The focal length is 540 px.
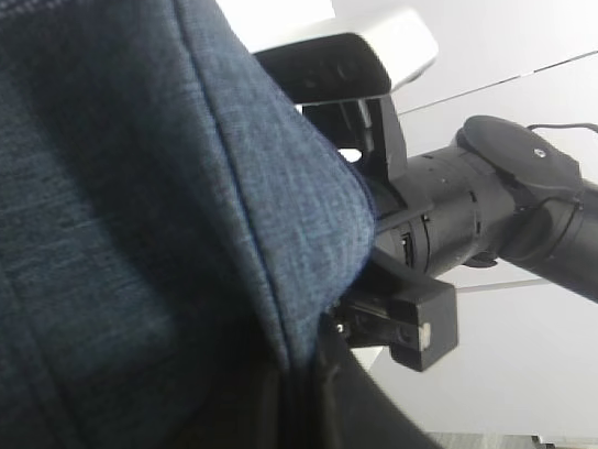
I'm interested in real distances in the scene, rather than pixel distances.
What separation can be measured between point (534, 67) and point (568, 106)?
7.9cm

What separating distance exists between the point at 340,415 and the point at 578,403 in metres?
1.216

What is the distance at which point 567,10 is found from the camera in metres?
0.771

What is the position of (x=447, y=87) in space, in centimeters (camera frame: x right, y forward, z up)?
(24.1, 88.2, 22.2)

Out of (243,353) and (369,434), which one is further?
(243,353)

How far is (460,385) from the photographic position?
1.185 metres

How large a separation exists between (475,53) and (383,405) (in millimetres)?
851

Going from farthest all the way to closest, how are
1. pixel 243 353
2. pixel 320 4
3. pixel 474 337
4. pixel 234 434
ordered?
pixel 474 337 > pixel 320 4 > pixel 243 353 > pixel 234 434

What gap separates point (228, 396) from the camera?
0.283 feet

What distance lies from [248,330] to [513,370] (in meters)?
1.150

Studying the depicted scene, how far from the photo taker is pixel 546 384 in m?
1.117

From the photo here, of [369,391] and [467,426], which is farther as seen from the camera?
[467,426]

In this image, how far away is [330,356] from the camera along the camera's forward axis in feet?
0.316

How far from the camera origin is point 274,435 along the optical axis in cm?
7.6

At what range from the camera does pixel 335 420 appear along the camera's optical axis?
0.078m

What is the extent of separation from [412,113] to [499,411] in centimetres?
67.9

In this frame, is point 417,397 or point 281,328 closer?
point 281,328

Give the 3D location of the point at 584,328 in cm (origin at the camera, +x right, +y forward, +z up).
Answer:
(53.3, 104.2, -19.4)

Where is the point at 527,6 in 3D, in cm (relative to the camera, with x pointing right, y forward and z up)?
(32.7, 78.3, 31.3)

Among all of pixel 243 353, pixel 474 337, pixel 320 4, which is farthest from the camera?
pixel 474 337

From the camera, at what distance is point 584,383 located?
1090 millimetres

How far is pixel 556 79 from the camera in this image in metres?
0.822

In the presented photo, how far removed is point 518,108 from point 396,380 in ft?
2.179
